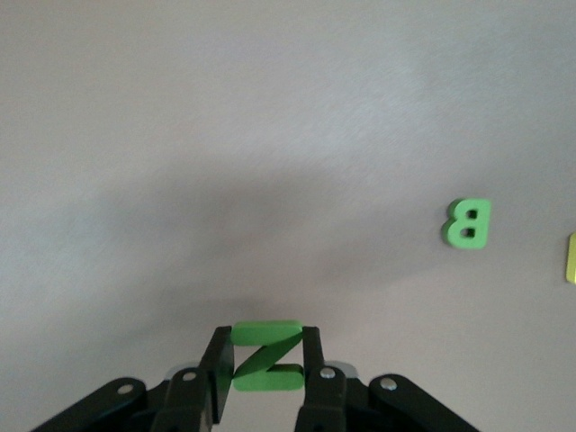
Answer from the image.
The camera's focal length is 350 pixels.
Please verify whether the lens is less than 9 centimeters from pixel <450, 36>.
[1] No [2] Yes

1

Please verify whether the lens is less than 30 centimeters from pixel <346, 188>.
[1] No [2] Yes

2

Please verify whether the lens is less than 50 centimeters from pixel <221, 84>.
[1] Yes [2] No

1

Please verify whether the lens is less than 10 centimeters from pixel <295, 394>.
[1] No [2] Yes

1

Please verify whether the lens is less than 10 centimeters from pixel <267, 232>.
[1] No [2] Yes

1

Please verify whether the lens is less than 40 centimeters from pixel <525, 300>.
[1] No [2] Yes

2

